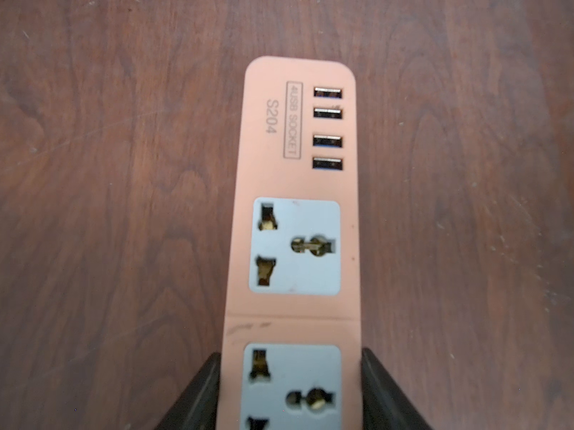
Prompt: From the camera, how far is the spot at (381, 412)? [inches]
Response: 2.8 inches

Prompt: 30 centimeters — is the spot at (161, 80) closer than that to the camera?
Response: yes

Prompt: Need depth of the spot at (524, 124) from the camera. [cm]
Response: 13.9 centimeters

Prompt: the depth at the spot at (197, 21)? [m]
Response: 0.144 meters

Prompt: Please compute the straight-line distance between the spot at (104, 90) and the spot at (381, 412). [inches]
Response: 7.2 inches

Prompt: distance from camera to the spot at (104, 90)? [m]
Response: 0.133 meters

